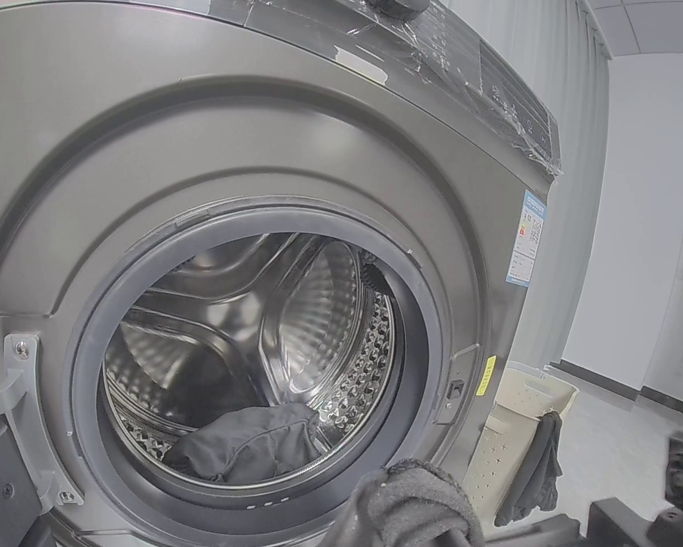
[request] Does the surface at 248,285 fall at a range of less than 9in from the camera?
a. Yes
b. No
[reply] b
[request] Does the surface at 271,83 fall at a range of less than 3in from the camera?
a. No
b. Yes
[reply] a
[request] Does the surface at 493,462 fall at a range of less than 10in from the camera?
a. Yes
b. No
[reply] b
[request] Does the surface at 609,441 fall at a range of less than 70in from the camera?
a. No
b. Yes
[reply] b
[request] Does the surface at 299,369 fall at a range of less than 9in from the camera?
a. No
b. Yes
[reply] a
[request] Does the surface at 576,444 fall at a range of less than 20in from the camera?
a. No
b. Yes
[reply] a
